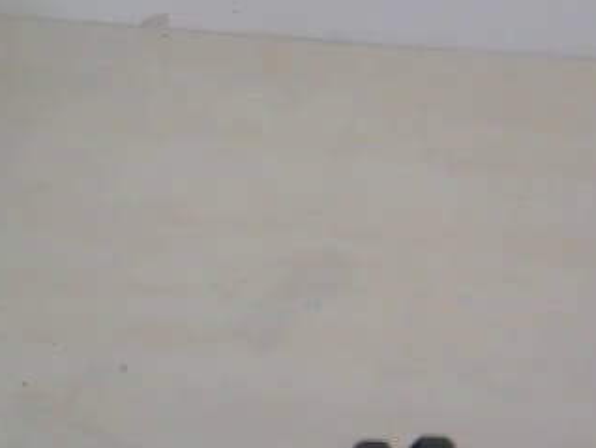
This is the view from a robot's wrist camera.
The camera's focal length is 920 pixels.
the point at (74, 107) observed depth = 60.3cm
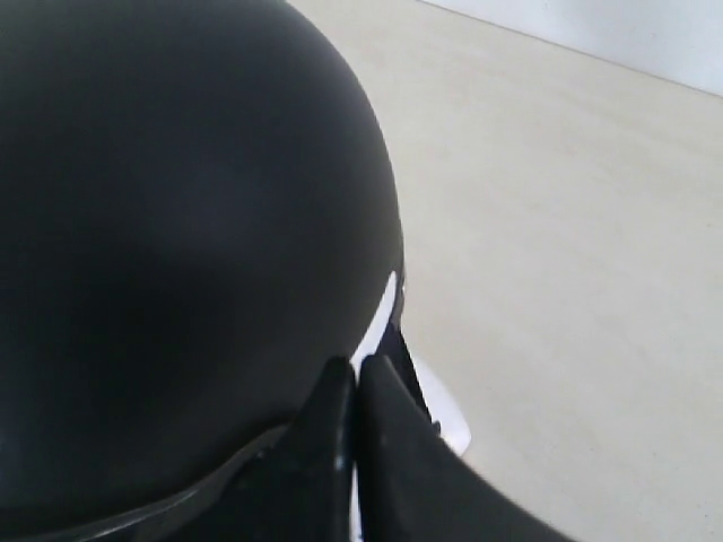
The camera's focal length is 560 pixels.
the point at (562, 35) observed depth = 57.9cm
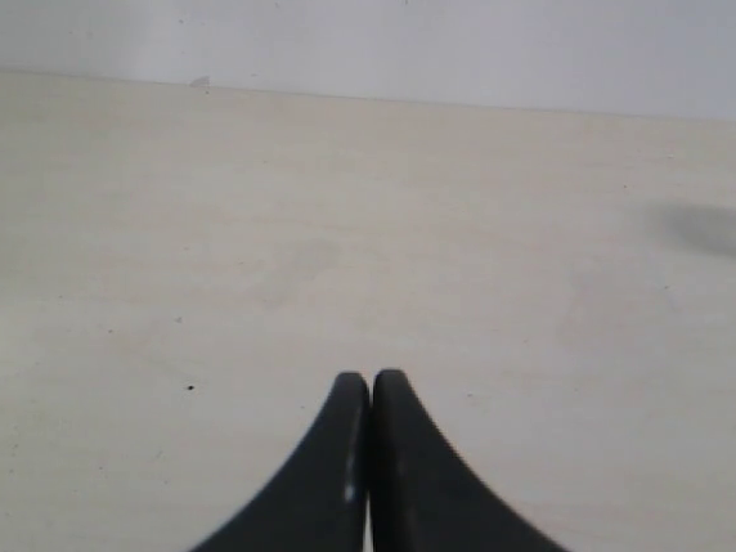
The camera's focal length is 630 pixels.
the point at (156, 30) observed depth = 64.3cm
